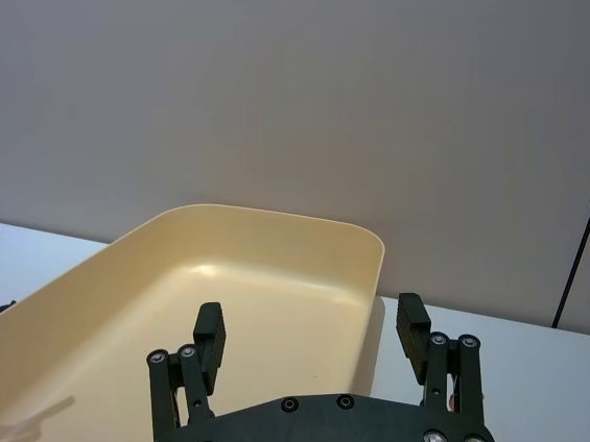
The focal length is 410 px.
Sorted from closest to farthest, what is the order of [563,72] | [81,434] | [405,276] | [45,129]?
[81,434] < [563,72] < [405,276] < [45,129]

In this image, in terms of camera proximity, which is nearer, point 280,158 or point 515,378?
point 515,378

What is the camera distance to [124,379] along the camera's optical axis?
337mm

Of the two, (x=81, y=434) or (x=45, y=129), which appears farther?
(x=45, y=129)

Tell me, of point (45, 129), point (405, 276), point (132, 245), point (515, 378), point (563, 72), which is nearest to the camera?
point (563, 72)

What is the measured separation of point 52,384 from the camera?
1.064ft

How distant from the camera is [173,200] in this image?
1.601ft

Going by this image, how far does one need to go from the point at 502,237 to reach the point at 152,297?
356mm

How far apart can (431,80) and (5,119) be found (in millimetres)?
495

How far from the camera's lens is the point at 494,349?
0.38 metres

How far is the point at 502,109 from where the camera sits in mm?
350

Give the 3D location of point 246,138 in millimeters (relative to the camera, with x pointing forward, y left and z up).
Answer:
(427, 50, 86)

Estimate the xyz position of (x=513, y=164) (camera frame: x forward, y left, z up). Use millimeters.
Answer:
(366, -196, 51)

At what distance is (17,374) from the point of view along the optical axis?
0.30m

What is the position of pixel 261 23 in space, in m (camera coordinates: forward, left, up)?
(0.372, 0.030, 0.179)

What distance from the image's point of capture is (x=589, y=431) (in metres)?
0.31

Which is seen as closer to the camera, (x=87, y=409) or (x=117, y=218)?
(x=87, y=409)

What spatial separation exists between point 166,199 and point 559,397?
43.8 cm

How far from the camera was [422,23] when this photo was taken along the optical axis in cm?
33.8

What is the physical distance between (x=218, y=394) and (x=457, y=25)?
0.36 meters

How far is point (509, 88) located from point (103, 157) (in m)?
0.43

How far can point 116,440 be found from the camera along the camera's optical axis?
290mm

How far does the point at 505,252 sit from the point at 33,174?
568mm
